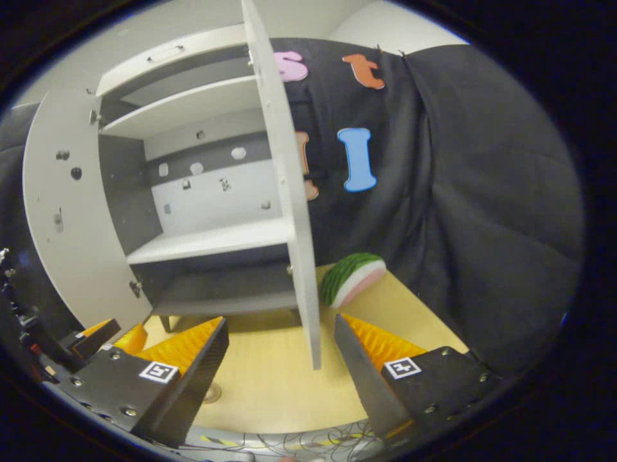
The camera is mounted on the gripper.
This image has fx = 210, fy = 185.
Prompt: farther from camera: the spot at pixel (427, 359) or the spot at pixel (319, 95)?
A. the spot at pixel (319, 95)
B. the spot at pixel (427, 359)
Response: A. the spot at pixel (319, 95)

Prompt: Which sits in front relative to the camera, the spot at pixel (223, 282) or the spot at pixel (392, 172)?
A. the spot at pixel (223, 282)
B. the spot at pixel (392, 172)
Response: A. the spot at pixel (223, 282)

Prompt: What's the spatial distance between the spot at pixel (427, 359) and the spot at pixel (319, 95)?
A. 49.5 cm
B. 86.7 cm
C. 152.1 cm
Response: B. 86.7 cm

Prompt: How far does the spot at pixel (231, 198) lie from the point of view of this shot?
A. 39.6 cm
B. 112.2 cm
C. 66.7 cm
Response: C. 66.7 cm

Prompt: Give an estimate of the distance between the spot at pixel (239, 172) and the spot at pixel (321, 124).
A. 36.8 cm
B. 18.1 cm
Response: A. 36.8 cm

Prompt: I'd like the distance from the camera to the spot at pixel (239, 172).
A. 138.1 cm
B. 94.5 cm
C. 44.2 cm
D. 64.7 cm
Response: D. 64.7 cm

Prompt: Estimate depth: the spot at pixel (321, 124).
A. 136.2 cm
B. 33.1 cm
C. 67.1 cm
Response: C. 67.1 cm

